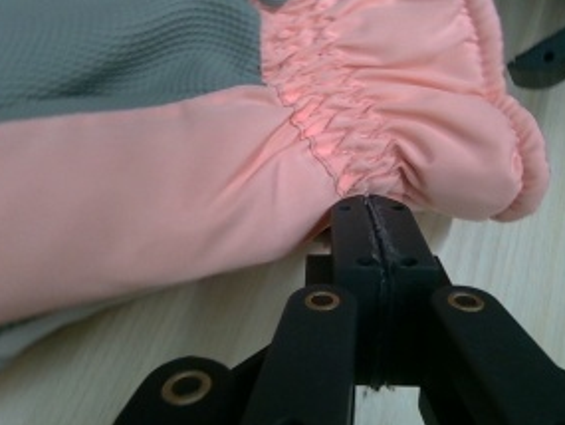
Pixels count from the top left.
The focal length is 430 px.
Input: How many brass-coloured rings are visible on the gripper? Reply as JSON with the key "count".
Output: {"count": 3}
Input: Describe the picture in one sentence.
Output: A black robotic gripper is at the gathered cuff of a pink and grey fabric item, which looks like a glove, on a pale wood-grain surface.
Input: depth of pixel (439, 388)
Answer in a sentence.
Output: It's about 0.069 metres away.
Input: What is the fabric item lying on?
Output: It is lying on a pale wood-grain surface.
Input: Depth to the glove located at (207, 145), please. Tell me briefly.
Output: Looks like 0.102 metres.
